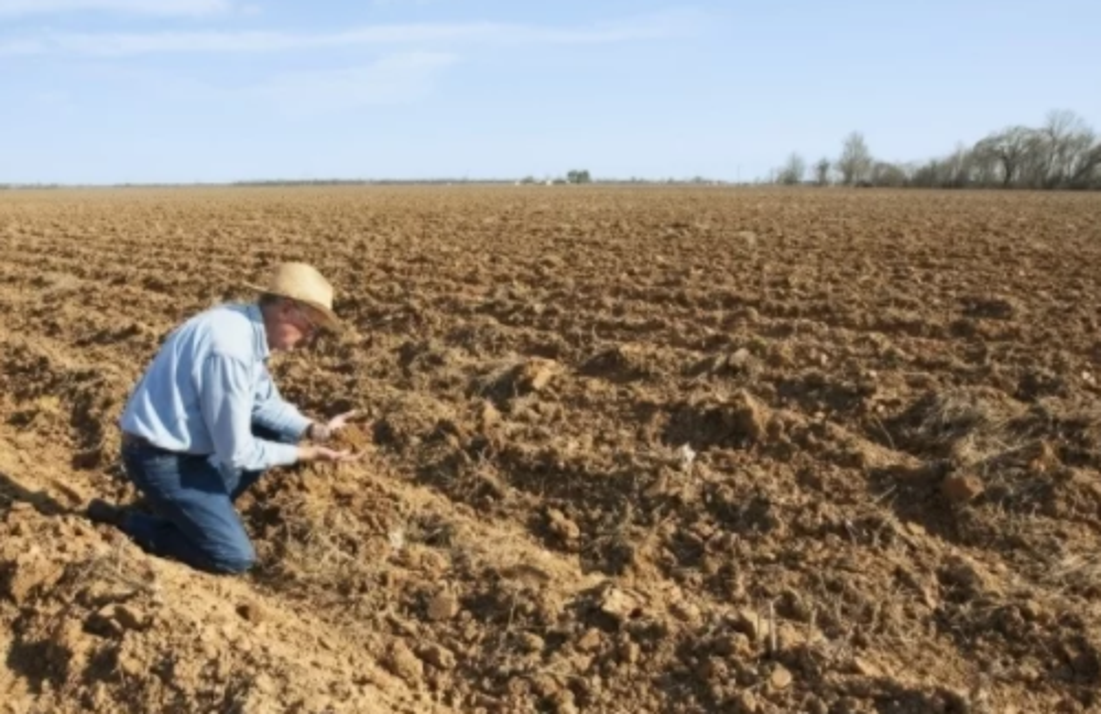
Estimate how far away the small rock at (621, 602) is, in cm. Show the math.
Edges: (600, 594), (636, 612)
Actual size ≈ 16.1 cm
Size in the image = √((636 - 600)² + (612 - 594)²) = 40 px
Focal length ≈ 930 px
Distance = focal length · actual size / size in the image = 930 · 16.1 / 40 = 374.3 cm
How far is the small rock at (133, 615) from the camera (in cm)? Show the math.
Edges: (114, 609), (151, 623)
Actual size ≈ 14.8 cm
Size in the image = √((151 - 114)² + (623 - 609)²) = 40 px
Distance = focal length · actual size / size in the image = 930 · 14.8 / 40 = 344.1 cm
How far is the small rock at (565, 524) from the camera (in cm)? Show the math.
Edges: (546, 511), (579, 537)
Actual size ≈ 20.3 cm
Size in the image = √((579 - 546)² + (537 - 511)²) = 42 px
Distance = focal length · actual size / size in the image = 930 · 20.3 / 42 = 449.5 cm
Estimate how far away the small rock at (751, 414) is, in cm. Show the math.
Edges: (751, 393), (751, 438)
Actual size ≈ 25.3 cm
Size in the image = 438 - 393 = 45 px
Distance = focal length · actual size / size in the image = 930 · 25.3 / 45 = 522.9 cm
